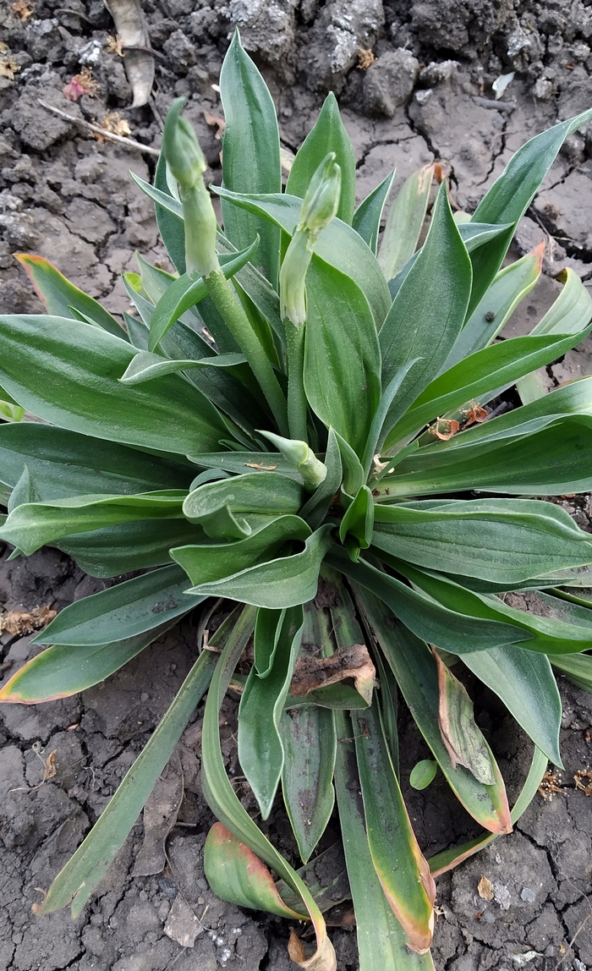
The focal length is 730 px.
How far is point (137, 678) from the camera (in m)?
0.450
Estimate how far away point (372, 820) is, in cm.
37.5
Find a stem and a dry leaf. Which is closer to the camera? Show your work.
Stem: pixel (249, 343), depth ≈ 33.1 cm
Dry leaf: pixel (461, 726), depth ≈ 37.3 cm
Comparison: 33.1 < 37.3
Answer: stem
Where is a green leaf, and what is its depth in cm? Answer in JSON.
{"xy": [126, 798], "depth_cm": 38.6}
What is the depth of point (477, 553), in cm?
33.8
